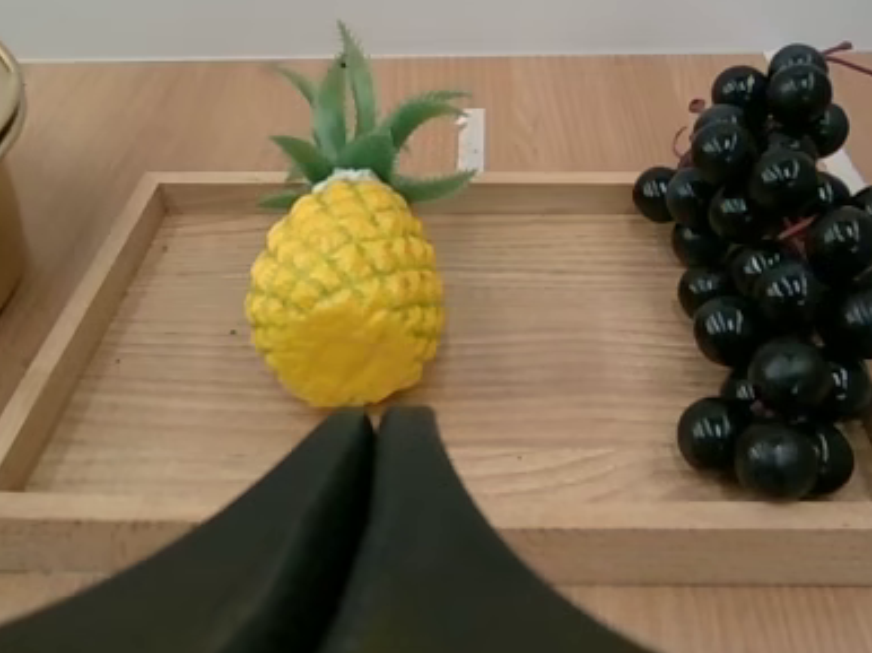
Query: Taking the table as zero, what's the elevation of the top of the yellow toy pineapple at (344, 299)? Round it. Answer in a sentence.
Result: Measured up from the table, the highest point of the yellow toy pineapple at (344, 299) is at 7 centimetres.
